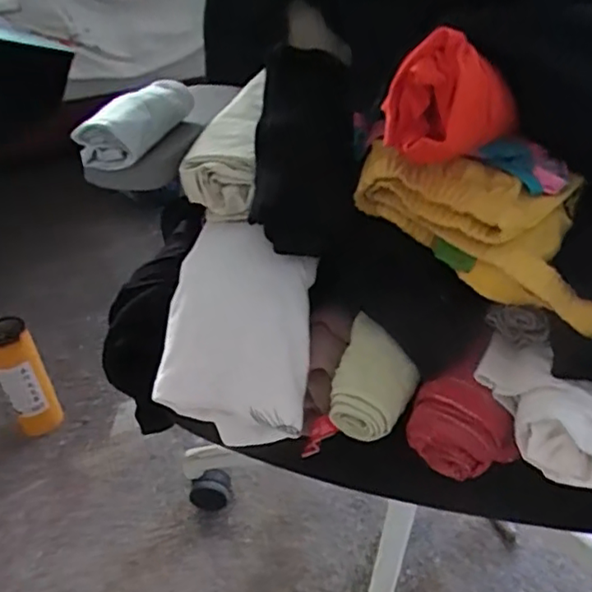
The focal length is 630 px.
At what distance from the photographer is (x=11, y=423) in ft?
3.833

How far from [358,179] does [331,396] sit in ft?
0.609

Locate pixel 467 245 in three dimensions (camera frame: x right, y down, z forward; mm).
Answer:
(132, -39, 481)

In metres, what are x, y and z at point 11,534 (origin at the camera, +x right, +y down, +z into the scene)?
(-0.441, 0.370, 0.971)

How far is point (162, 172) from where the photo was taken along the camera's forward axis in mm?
587

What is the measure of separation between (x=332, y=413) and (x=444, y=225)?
0.171m

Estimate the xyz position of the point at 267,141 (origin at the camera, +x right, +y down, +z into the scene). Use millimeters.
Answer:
(-24, -132, 533)

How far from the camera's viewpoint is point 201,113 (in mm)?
659

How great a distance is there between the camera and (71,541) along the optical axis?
37.83 inches

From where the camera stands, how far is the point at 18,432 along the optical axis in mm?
1141

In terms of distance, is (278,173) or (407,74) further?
(278,173)

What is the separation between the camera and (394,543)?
0.760m

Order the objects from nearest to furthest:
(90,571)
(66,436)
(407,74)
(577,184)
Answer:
1. (407,74)
2. (577,184)
3. (90,571)
4. (66,436)

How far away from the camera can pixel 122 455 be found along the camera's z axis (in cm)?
107.8

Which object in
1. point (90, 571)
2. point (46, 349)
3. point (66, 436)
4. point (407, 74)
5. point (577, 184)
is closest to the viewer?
point (407, 74)

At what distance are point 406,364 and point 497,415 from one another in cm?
8.0

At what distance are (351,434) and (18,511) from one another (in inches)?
29.46

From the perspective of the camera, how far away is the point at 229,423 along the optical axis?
1.670 feet

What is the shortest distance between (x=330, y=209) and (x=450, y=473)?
0.773ft

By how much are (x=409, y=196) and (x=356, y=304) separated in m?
0.100

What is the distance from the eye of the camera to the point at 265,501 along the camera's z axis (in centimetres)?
100.5

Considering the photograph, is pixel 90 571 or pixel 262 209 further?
pixel 90 571
